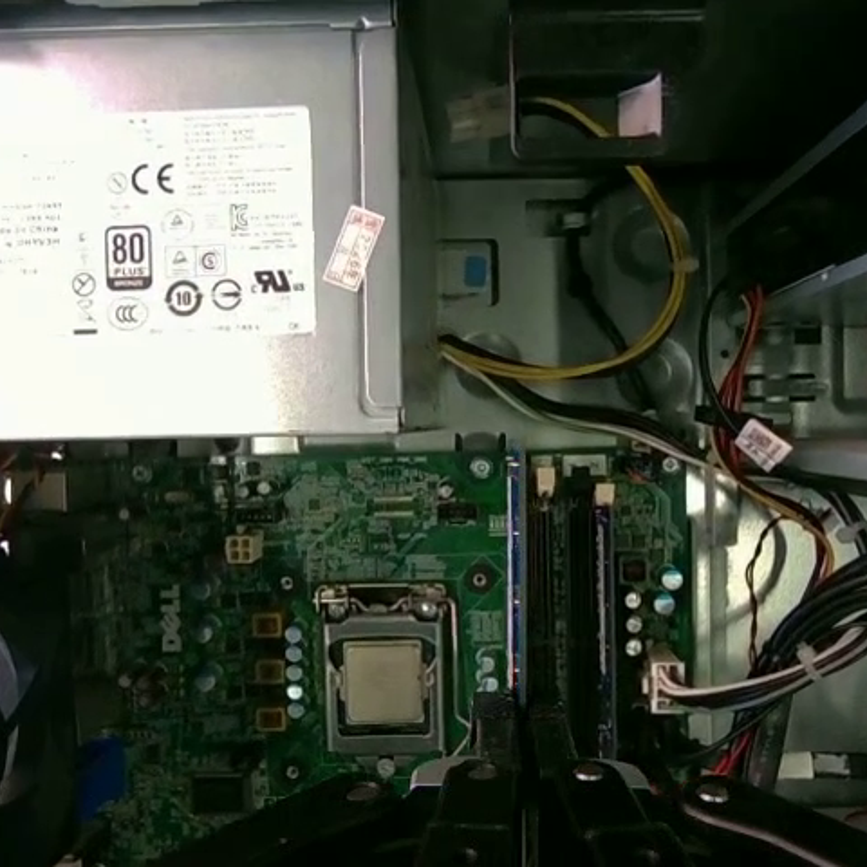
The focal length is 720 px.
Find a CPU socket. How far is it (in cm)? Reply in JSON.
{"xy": [382, 627], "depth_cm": 27.2}
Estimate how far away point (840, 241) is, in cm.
19.2
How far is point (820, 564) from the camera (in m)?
0.271
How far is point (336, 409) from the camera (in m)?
0.134
